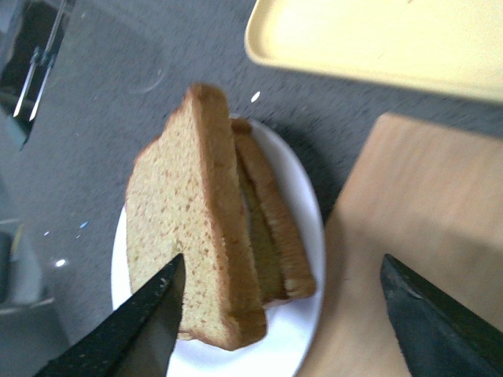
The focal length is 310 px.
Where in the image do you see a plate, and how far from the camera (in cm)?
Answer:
<302, 216>, 16 centimeters
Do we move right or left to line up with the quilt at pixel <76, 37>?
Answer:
I don't see a quilt.
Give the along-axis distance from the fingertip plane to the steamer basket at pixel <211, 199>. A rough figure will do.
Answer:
I can't see the steamer basket here.
